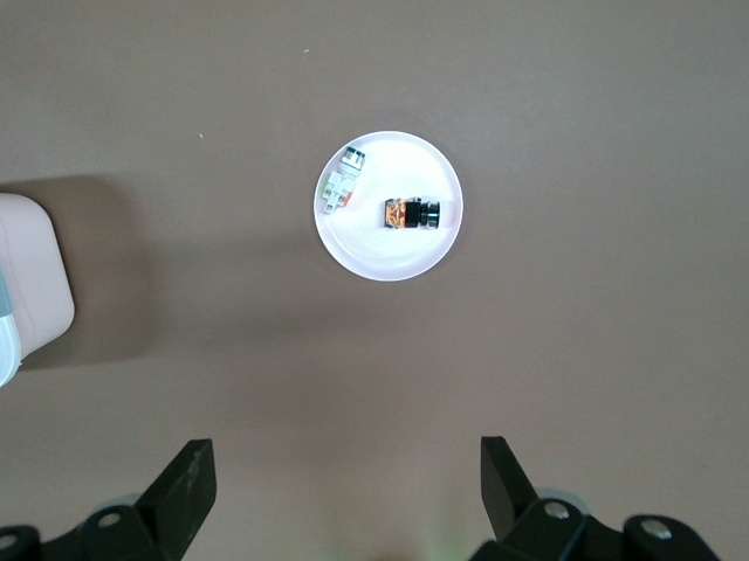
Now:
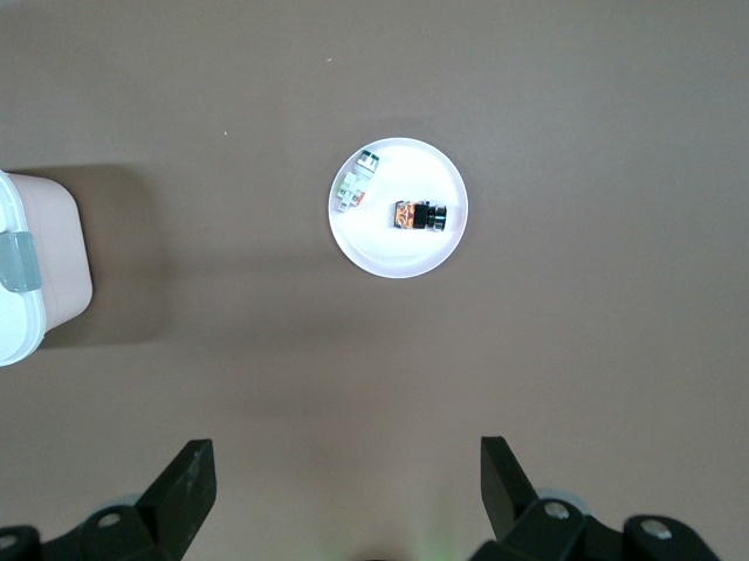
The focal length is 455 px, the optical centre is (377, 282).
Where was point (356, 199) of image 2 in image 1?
[342, 199]
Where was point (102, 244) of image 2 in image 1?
[81, 259]
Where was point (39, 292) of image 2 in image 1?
[10, 318]
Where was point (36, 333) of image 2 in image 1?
[11, 361]
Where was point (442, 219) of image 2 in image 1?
[436, 216]
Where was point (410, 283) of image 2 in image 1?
[404, 285]
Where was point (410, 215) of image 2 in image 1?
[401, 214]
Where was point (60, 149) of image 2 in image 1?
[28, 161]
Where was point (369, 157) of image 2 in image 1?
[354, 154]
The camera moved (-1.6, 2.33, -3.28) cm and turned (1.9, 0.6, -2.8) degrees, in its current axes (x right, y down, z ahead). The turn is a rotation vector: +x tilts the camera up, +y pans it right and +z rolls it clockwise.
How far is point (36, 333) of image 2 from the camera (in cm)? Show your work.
Same point in image 1: (11, 361)
Lens distortion: small
Without the rotation = (11, 361) rotated by (-1.9, -0.6, 2.8) degrees = (-3, 359)
Shift in x = -3 - 36 = -39 px
Pixels from centre = -3 - 377 = -380 px
Depth = (focal length · move right - pixels from centre · move ahead) / shift = (455 · (-1.6) - (-380) · (-3.28)) / (-39) = (-728 - 1246.4) / (-39) = -1974.4 / (-39) = 50.6 cm
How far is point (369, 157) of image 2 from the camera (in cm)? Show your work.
Same point in image 1: (354, 154)
Lens distortion: small
Without the rotation = (354, 154) rotated by (-1.9, -0.6, 2.8) degrees = (355, 169)
Shift in x = 355 - 369 = -14 px
Pixels from centre = 355 - 377 = -22 px
Depth = (focal length · move right - pixels from centre · move ahead) / shift = (455 · (-1.6) - (-22) · (-3.28)) / (-14) = (-728 - 72.16) / (-14) = -800.16 / (-14) = 57.2 cm
